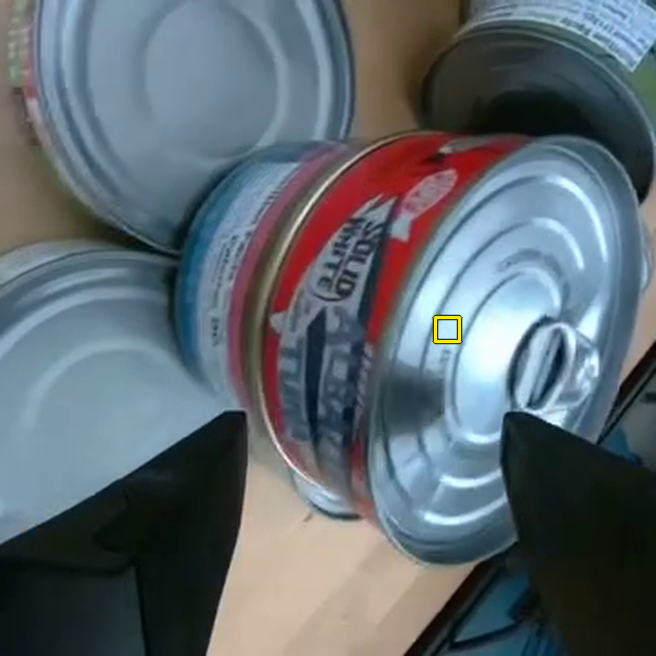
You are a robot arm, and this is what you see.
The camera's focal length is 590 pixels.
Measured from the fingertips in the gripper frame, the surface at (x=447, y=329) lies 16mm to the right, 19mm up and 5mm forward.
